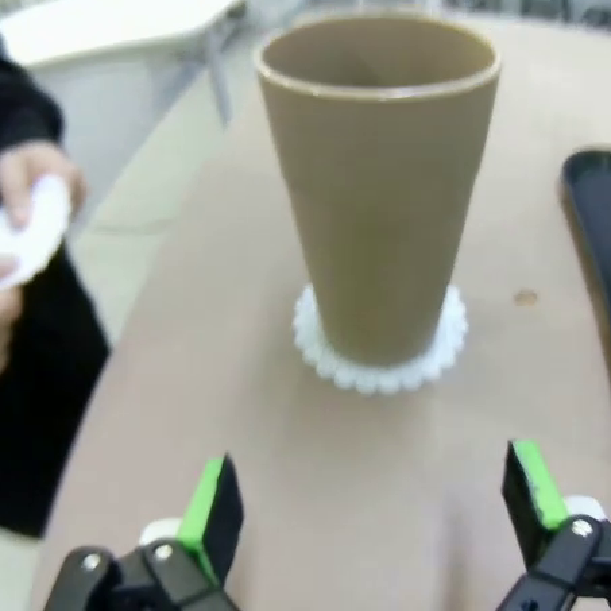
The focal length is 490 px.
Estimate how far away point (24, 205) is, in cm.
27.4
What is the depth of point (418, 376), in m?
0.251
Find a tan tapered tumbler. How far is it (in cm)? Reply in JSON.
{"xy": [375, 193], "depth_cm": 15.6}
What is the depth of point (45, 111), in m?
0.349
